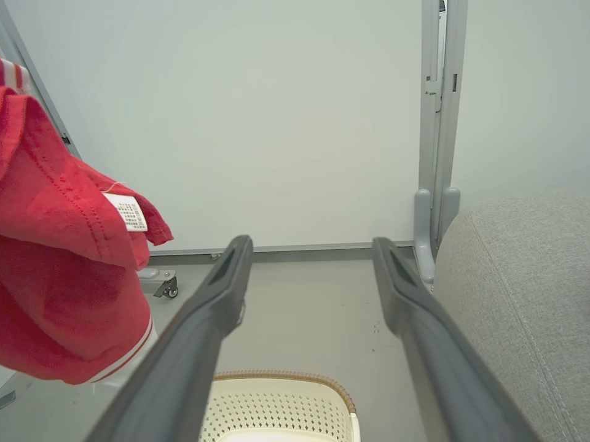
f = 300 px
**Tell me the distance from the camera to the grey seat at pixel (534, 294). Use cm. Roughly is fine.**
The depth is 31cm.

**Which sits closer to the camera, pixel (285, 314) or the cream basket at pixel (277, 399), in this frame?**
The cream basket at pixel (277, 399).

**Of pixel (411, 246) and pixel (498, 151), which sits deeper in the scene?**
The more distant is pixel (411, 246).

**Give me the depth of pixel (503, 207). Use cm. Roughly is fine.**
45cm.

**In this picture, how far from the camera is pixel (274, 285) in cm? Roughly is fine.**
About 90cm.

